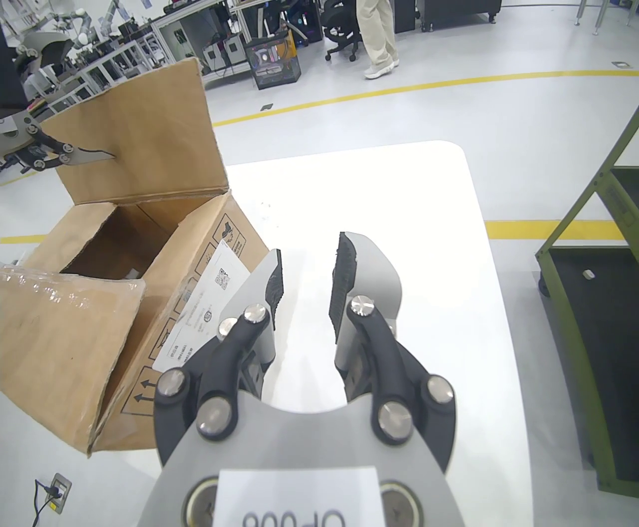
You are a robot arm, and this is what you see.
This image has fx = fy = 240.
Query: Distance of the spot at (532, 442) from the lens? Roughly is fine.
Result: 58cm
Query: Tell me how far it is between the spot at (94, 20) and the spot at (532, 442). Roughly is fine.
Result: 608cm
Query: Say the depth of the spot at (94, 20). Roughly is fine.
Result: 309cm
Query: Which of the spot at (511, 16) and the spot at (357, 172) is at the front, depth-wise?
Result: the spot at (357, 172)
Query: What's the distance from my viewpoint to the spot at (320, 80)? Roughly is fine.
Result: 228cm
